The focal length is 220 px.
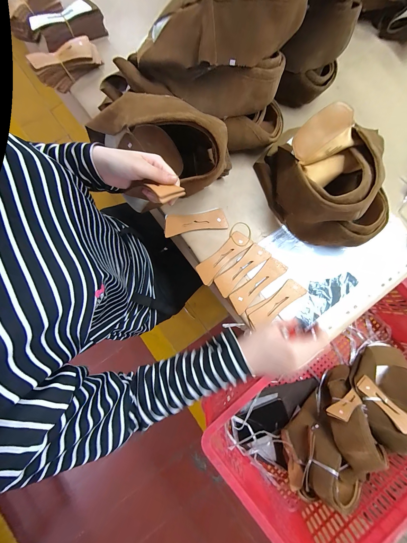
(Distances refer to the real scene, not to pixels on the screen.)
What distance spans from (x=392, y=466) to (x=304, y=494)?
22.3 centimetres

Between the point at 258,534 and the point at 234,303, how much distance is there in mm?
1312

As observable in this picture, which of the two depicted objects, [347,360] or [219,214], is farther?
[347,360]

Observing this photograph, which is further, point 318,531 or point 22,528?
point 22,528

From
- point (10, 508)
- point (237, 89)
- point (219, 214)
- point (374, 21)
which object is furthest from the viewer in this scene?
point (10, 508)

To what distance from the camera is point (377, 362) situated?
62.1cm

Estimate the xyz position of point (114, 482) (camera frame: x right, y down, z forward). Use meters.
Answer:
(-0.438, 1.038, 1.090)

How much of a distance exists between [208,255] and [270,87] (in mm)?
297

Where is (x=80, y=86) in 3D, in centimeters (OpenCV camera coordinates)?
(-27.1, -40.8, 48.8)

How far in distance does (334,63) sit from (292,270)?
0.42 m

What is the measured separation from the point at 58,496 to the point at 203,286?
47.78 inches

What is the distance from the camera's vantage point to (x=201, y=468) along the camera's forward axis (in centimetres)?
106.9

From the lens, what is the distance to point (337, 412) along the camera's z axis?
0.52 m

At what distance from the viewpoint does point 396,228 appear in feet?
1.51

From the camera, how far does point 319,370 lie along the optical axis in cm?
65.0

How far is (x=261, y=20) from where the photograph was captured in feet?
0.95

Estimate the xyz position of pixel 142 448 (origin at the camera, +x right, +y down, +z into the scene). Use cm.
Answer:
(-31.9, 91.9, 114.7)

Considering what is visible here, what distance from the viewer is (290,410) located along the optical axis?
627 millimetres

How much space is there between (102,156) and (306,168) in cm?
34.9

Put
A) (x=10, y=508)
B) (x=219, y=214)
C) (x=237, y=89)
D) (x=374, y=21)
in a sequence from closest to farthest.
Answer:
(x=237, y=89) < (x=219, y=214) < (x=374, y=21) < (x=10, y=508)

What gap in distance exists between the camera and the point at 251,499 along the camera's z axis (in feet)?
1.51

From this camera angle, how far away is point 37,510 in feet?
3.38

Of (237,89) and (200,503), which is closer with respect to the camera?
(237,89)
